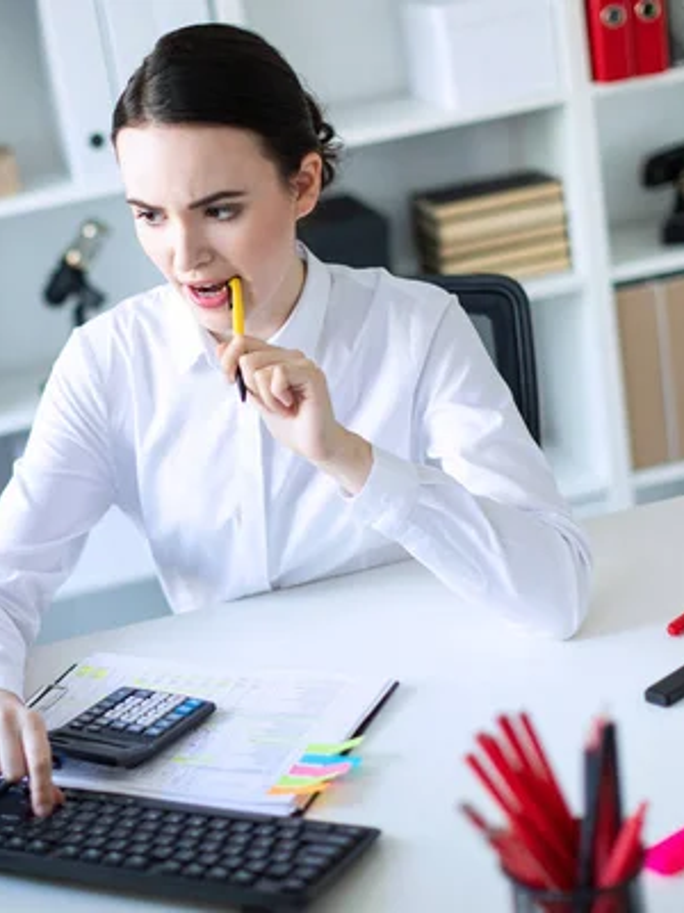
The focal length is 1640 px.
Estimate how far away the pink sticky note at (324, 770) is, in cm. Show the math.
Endpoints: (289, 771), (350, 769)
Physical size: about 4.6 cm
Size in the image = sqrt((350 - 289)^2 + (771 - 769)^2) = 61 px
Depth = focal length * physical size / size in the image = 1640 * 4.6 / 61 = 123.7 cm
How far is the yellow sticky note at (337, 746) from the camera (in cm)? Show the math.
Endpoints: (304, 752), (362, 742)
Physical size: about 4.6 cm
Size in the image = sqrt((362 - 304)^2 + (752 - 742)^2) = 59 px
Depth = focal length * physical size / size in the image = 1640 * 4.6 / 59 = 127.9 cm
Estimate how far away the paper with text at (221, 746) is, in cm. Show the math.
Endpoints: (36, 693), (371, 722)
Physical size: about 27.6 cm
Size in the image = sqrt((371 - 36)^2 + (722 - 693)^2) = 336 px
Depth = focal length * physical size / size in the image = 1640 * 27.6 / 336 = 134.7 cm
